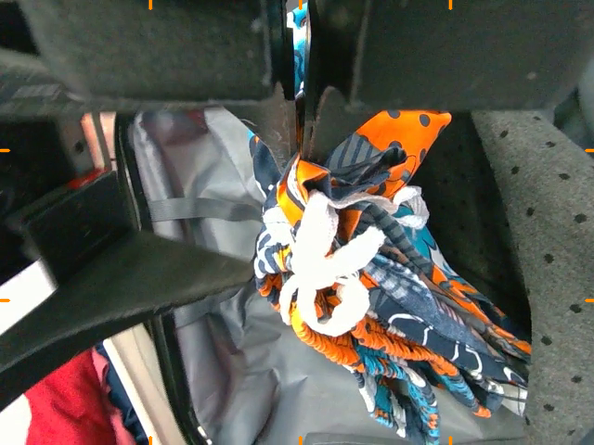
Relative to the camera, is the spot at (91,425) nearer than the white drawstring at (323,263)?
no
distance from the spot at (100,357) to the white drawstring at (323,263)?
roughly 52.9 cm
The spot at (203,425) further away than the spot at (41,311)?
yes
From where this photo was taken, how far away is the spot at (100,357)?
roughly 51.6 cm
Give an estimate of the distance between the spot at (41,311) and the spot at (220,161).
roughly 29.5 cm
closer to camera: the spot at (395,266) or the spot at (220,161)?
the spot at (395,266)
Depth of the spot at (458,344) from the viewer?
roughly 16.0 cm
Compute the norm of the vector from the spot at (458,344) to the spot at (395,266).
roughly 5.2 cm
